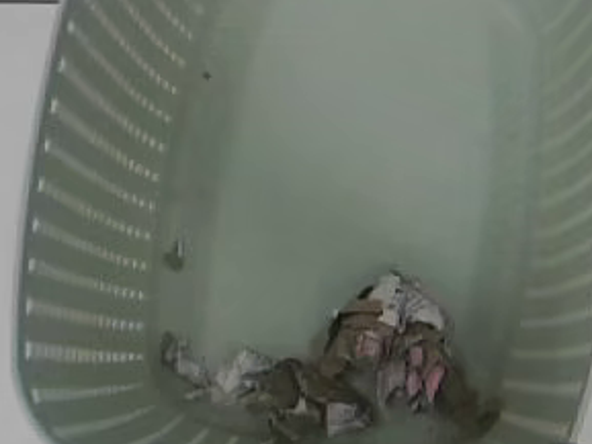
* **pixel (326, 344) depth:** 13 inches.
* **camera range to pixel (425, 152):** 14 inches.
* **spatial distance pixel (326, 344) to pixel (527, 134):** 4 inches.
